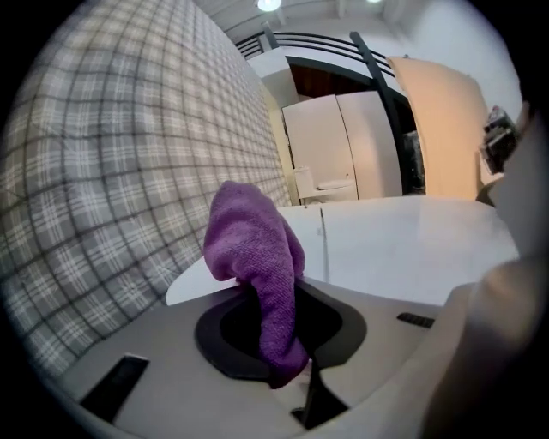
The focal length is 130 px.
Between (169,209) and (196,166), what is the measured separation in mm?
147

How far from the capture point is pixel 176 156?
25.9cm

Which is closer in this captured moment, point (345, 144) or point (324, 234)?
point (324, 234)

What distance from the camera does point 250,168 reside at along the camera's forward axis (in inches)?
25.02

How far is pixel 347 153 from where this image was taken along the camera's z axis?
163.3cm

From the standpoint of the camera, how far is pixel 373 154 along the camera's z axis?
1523 millimetres

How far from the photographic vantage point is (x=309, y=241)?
194 mm

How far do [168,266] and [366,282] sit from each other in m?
0.342

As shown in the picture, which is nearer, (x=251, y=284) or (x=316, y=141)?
(x=251, y=284)

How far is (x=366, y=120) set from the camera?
142.0 cm

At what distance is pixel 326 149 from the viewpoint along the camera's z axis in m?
1.717

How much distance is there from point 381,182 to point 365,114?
106.3 centimetres

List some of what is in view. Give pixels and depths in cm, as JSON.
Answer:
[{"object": "cloth", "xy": [256, 258], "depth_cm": 8.5}]

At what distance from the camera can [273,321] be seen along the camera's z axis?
7.8 cm

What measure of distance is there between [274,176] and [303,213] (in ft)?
2.320

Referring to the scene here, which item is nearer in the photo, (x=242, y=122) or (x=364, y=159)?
(x=242, y=122)

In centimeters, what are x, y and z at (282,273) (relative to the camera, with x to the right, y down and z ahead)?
(0.4, 3.8, 8.3)

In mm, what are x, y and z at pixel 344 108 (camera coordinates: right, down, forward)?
(1026, -1661, 1474)
